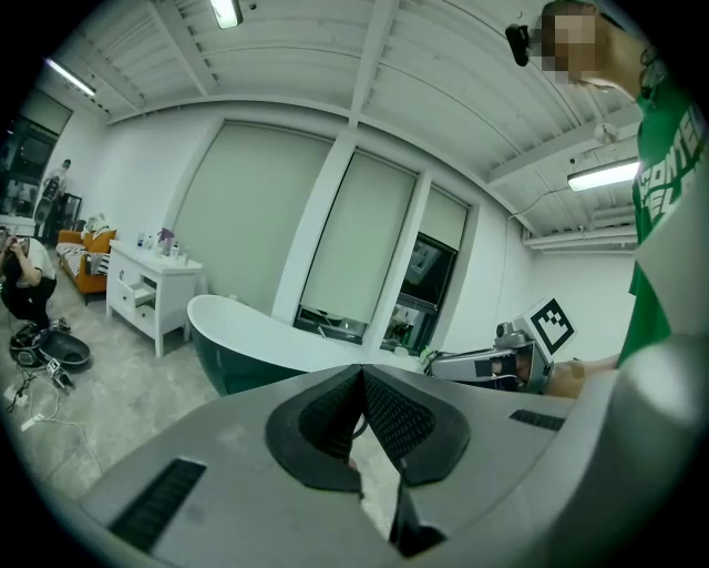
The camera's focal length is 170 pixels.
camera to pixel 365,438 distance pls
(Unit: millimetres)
1027mm

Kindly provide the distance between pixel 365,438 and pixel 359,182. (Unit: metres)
2.372m

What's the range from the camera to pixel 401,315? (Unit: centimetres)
202.7cm

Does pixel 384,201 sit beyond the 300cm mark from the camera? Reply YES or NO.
NO

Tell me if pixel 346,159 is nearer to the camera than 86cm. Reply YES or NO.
NO

